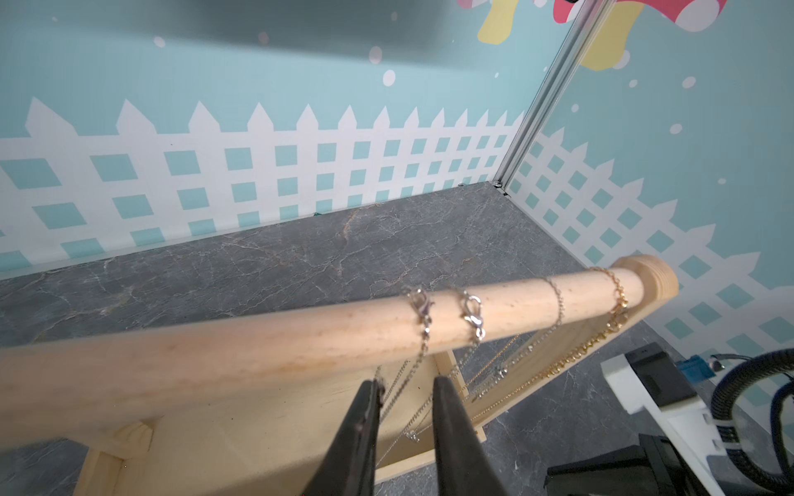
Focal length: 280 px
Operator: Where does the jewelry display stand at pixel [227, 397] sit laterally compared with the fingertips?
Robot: 0.040 m to the left
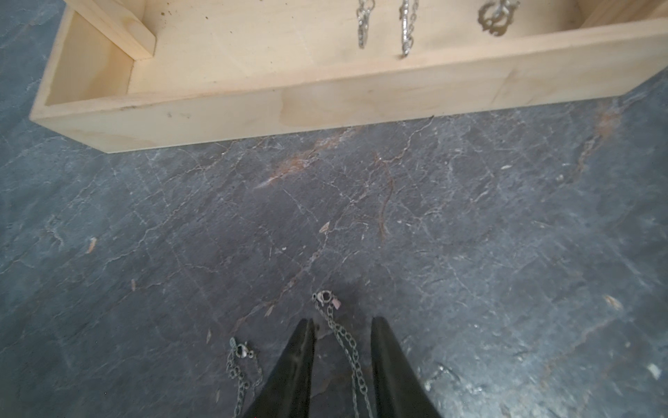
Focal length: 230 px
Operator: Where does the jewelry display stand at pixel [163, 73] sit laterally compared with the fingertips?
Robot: 0.121 m to the left
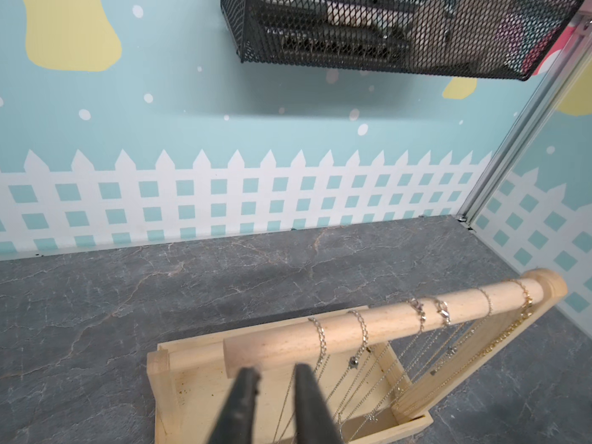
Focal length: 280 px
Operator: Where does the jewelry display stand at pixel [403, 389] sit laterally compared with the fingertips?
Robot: 0.170 m to the right
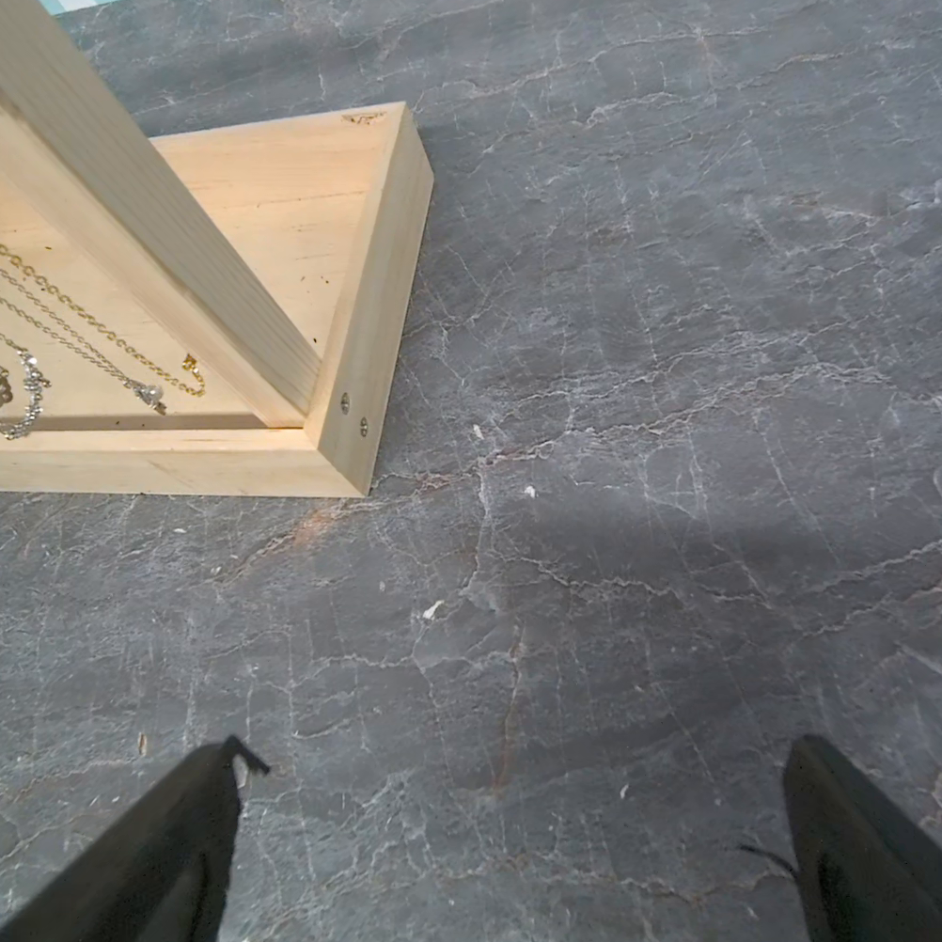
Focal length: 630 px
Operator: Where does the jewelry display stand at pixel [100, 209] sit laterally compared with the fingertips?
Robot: 0.090 m to the left
